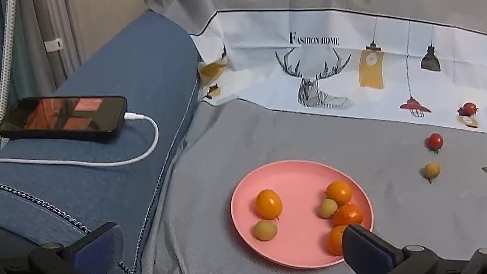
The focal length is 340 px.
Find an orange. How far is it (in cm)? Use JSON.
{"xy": [267, 204], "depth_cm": 44.9}
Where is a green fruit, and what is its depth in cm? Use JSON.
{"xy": [265, 231], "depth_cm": 42.5}
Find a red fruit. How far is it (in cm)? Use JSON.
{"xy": [433, 141], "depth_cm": 57.4}
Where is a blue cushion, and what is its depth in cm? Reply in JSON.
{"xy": [147, 63], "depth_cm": 54.8}
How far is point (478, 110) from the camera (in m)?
0.669
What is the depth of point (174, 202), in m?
0.456
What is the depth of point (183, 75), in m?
0.623
